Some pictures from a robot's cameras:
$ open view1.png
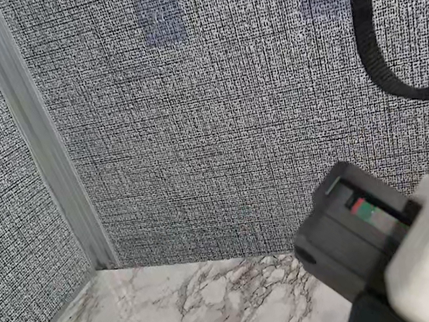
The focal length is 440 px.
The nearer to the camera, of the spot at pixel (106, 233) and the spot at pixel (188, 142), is the spot at pixel (188, 142).
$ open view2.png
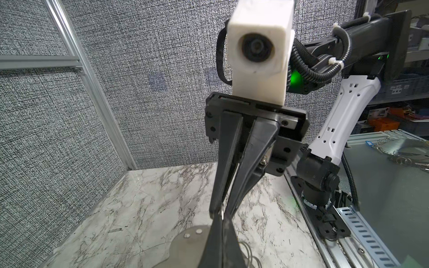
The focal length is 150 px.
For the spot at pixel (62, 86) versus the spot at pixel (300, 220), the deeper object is the spot at pixel (62, 86).
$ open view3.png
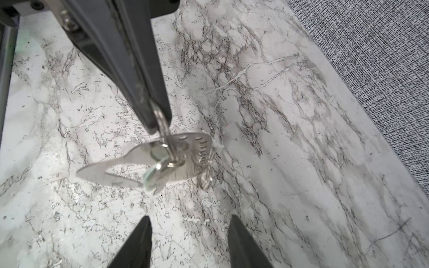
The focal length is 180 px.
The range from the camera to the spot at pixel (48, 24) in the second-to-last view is 20 in.
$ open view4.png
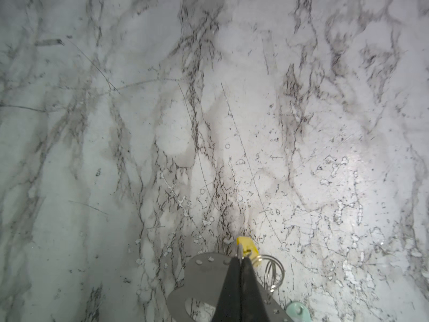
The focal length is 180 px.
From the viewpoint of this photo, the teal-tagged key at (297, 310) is 6 in away.
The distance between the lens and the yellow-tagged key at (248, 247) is 7 in.
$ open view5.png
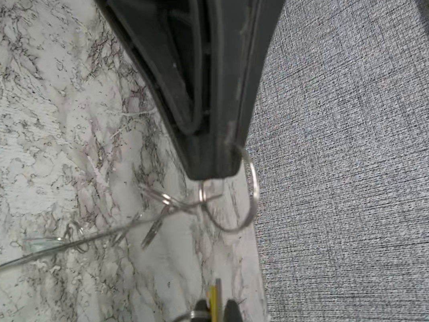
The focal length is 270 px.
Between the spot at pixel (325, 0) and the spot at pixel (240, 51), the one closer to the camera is the spot at pixel (240, 51).
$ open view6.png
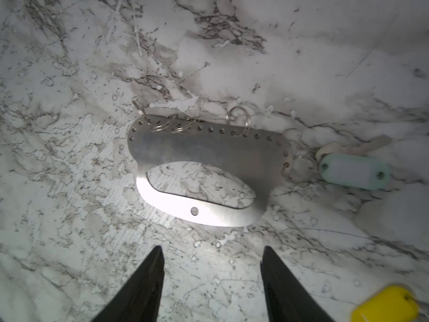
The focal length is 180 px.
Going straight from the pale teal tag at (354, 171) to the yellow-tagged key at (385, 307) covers 4 in.
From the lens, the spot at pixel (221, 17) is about 6 in away.
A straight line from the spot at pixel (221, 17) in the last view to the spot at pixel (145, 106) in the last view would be 4 in long.
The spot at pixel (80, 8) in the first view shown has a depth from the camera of 28 in.
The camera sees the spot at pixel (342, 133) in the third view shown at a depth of 17 in.
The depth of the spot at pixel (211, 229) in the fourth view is 7 in.
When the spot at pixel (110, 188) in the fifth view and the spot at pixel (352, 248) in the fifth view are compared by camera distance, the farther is the spot at pixel (352, 248) in the fifth view.
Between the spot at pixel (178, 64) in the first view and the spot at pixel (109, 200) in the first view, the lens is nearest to the spot at pixel (178, 64) in the first view.
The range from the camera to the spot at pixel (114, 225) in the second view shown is 19 in.
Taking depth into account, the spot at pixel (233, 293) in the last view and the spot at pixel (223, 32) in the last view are 8 in apart.
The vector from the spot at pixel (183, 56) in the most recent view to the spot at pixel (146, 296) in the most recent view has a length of 7 in.
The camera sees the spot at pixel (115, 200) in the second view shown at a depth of 23 in.
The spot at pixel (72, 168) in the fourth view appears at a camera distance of 9 in.
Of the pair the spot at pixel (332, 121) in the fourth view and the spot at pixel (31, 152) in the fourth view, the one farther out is the spot at pixel (31, 152) in the fourth view.
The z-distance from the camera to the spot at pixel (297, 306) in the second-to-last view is 24 in.
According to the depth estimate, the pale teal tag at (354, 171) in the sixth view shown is 6 in from the camera.
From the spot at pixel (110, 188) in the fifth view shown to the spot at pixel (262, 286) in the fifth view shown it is 16 in.
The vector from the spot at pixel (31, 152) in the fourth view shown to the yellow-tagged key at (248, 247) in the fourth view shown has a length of 11 in.
